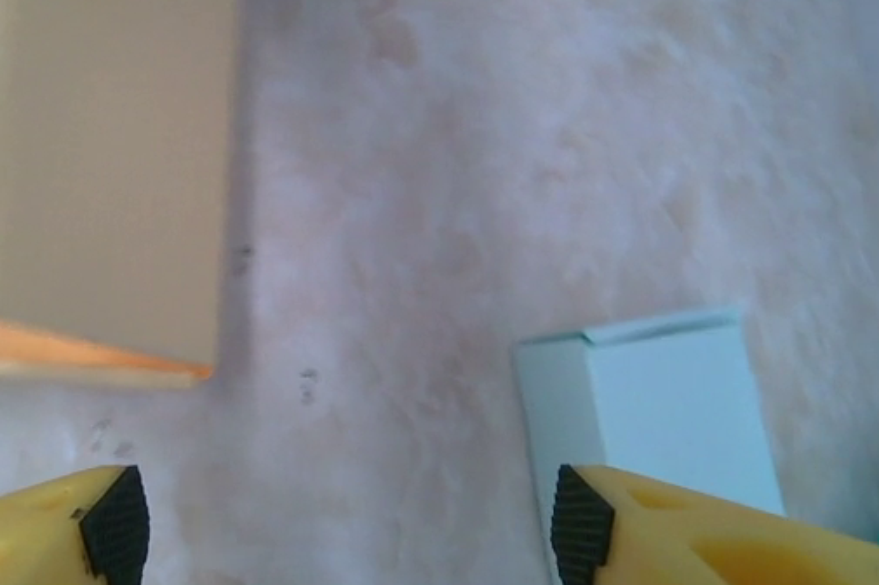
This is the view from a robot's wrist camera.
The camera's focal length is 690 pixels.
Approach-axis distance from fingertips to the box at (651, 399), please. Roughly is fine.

approximately 0.16 m

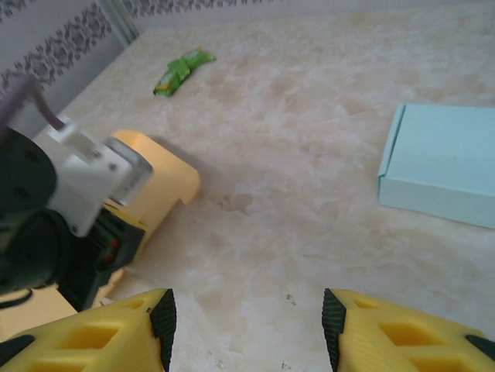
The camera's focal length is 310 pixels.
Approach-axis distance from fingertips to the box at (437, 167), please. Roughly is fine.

approximately 0.18 m

